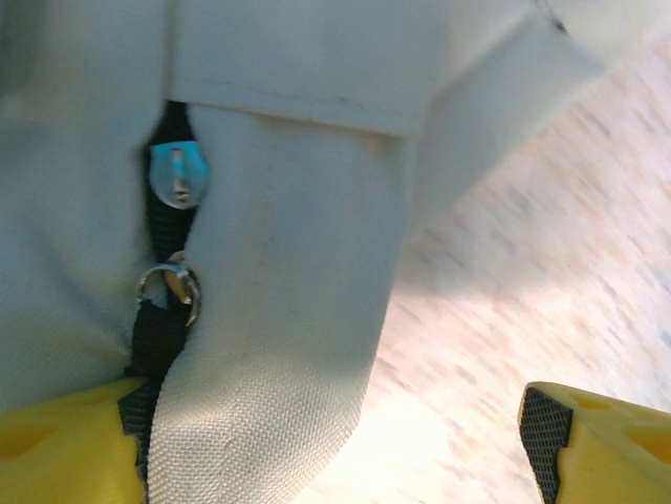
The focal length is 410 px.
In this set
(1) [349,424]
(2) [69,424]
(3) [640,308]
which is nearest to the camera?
(2) [69,424]

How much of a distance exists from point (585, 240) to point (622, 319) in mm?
31

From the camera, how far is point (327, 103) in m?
0.084

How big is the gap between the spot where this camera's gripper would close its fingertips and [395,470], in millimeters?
43

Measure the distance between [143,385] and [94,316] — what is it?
0.057 ft

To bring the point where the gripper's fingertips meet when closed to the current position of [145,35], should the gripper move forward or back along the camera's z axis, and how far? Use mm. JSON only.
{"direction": "back", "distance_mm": 19}

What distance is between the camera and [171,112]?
0.079 m

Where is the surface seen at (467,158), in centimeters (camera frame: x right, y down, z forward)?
(3.3, -2.3, 10.1)

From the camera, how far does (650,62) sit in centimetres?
10.6

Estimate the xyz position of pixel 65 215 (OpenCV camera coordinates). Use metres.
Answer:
(-0.051, -0.007, 0.076)

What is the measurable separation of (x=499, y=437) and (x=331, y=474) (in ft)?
0.174

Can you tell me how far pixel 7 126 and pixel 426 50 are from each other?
0.276ft

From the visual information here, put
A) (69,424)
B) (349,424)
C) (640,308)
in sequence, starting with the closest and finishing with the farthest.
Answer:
(69,424), (349,424), (640,308)

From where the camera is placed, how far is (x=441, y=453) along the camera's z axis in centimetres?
12.1

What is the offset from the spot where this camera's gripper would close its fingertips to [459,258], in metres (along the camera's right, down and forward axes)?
(0.031, -0.032, 0.014)

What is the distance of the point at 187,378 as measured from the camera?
80 mm

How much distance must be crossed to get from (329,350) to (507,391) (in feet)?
0.216

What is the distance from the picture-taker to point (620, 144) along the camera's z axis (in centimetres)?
11.0

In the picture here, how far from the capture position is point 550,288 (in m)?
0.116

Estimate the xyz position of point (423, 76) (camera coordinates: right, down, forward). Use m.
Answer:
(0.020, -0.039, 0.091)

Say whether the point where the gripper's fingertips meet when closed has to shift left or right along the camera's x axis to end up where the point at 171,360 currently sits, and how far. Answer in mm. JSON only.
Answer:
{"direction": "left", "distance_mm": 35}

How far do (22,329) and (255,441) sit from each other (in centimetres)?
4.9

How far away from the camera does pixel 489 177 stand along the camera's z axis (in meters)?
0.104

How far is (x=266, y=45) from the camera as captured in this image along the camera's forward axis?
0.080 meters

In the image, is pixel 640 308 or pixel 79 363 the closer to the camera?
pixel 79 363

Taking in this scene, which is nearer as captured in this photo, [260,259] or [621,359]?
[260,259]

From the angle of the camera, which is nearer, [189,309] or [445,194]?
[189,309]
